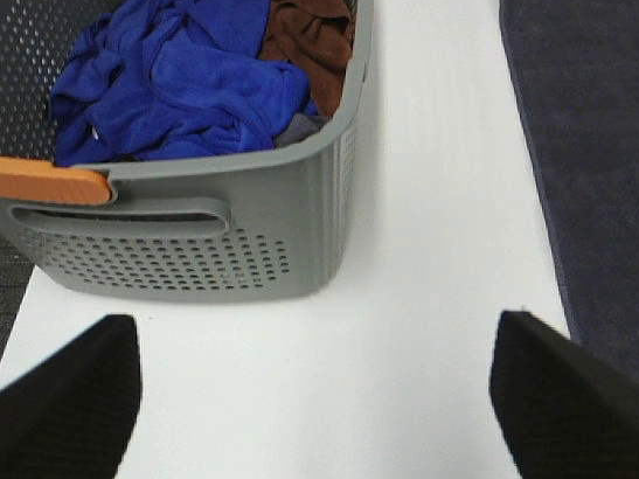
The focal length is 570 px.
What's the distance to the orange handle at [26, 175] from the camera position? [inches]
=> 10.7
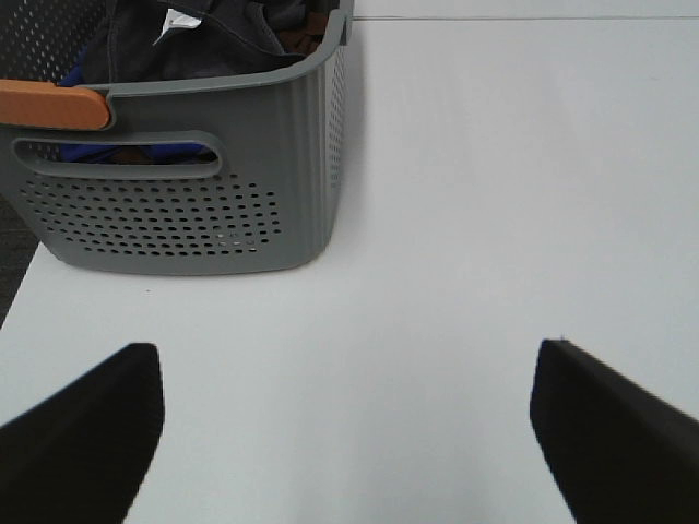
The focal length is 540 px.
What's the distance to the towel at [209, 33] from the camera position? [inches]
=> 16.8
